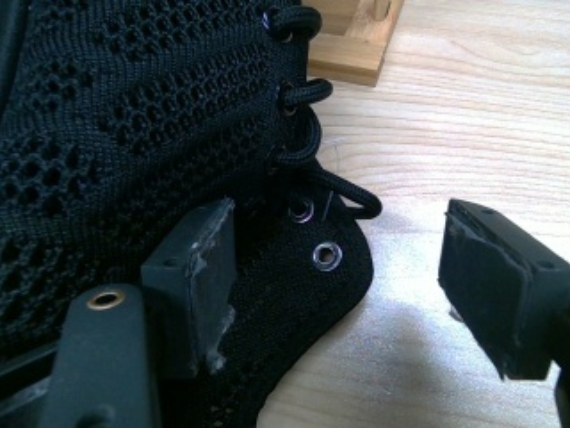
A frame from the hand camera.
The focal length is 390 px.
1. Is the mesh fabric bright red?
No, it's black.
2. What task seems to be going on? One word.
Lacing
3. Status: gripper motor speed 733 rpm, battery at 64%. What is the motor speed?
733 rpm
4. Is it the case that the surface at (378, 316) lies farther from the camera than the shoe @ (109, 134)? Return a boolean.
true
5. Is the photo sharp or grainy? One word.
Grainy
